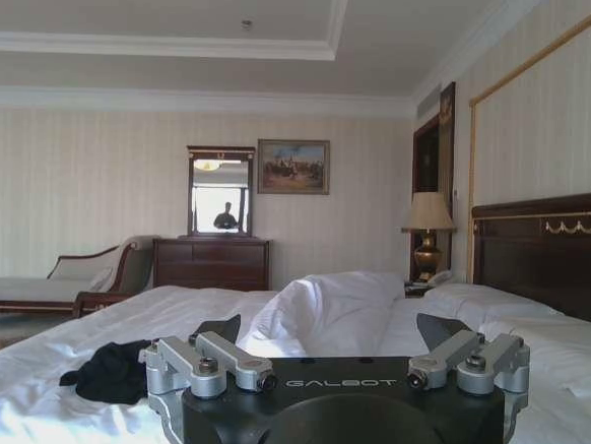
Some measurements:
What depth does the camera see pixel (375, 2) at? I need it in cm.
266 centimetres

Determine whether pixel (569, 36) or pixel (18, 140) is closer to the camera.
pixel (569, 36)

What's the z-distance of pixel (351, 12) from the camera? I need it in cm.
279 centimetres

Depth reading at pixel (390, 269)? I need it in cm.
443 centimetres

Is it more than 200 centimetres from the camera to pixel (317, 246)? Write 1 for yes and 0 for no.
1

